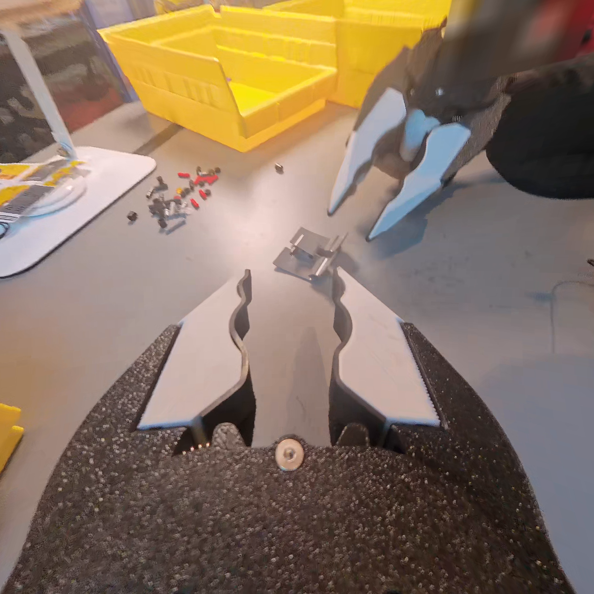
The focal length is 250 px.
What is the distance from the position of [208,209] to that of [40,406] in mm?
223

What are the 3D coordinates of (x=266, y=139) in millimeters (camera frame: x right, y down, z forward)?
(-45, -233, 370)

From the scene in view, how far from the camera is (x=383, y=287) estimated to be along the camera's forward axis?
21.4cm

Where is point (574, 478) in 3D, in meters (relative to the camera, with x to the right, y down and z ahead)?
(0.152, 0.099, 0.136)

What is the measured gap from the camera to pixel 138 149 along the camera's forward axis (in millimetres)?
375

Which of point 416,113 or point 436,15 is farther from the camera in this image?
point 436,15

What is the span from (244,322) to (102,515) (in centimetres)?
7.0

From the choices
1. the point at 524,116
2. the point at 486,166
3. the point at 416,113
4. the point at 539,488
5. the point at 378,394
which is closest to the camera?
the point at 378,394

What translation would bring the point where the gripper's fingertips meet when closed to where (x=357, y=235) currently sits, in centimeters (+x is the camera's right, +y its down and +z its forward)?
(6.1, -4.7, 9.8)

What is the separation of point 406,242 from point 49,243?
364mm

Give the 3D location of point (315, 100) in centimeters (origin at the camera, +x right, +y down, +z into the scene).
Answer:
(2.8, -29.7, 37.6)

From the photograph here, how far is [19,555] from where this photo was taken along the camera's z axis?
0.130 meters

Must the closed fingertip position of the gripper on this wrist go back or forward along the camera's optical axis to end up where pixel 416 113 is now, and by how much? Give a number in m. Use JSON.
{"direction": "forward", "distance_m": 0.049}

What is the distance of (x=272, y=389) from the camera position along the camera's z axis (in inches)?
6.76

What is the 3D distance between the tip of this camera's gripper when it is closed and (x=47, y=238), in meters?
0.292

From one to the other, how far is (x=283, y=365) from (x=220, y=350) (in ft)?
0.343

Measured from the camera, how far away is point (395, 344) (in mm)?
85

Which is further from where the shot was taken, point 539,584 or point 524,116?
point 524,116

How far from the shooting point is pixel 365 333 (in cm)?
9.0

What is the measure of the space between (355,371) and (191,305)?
0.176m

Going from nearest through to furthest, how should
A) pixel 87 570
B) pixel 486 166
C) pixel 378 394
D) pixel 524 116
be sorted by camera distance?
pixel 87 570
pixel 378 394
pixel 524 116
pixel 486 166

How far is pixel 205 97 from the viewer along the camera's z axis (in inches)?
12.46

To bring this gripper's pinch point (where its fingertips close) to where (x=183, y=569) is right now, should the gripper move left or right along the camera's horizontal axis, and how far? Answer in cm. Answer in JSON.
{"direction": "left", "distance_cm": 1.7}

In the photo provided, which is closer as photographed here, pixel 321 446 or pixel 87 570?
pixel 87 570

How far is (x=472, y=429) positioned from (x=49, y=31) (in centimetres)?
217.4

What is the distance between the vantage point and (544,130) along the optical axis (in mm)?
263

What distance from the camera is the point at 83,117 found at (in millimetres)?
1716
